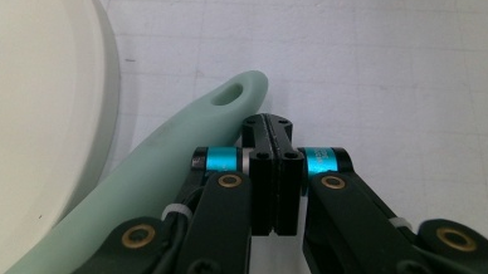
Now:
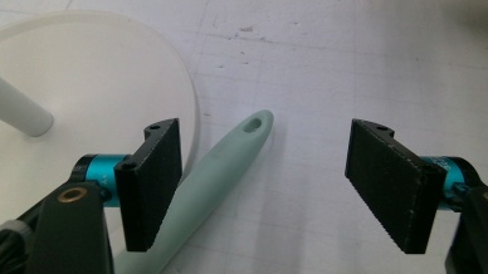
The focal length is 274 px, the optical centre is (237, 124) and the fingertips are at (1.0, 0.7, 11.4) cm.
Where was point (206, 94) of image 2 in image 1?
[128, 30]
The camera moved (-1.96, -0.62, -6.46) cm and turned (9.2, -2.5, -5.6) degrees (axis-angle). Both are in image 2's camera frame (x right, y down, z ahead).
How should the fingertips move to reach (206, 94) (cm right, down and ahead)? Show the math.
Same point in image 1: (128, 30)
Lens distortion: small
Without the rotation = (128, 30) rotated by (-9.2, 2.5, 5.6) degrees = (153, 69)
Shift in x = 153 - 206 = -53 px
Pixels from centre = 153 - 237 = -84 px
Depth = (focal length * move right - pixels from centre * move ahead) / shift = (274 * (-1.96) - (-84) * (-6.46)) / (-53) = (-537.04 - 542.64) / (-53) = -1079.68 / (-53) = 20.4 cm
Right of the camera = (x - centre x) * depth / focal length = (206 - 237) * 20.4 / 274 = -2.3 cm
Down from the camera = (y - centre y) * depth / focal length = (94 - 124) * 20.4 / 274 = -2.2 cm
Offset = (right, down, depth) - fingertips = (-2.3, -2.2, 20.4) - (1.0, 0.7, 11.4) = (-3.3, -2.9, 9.0) cm
Is that point where the fingertips would close? no
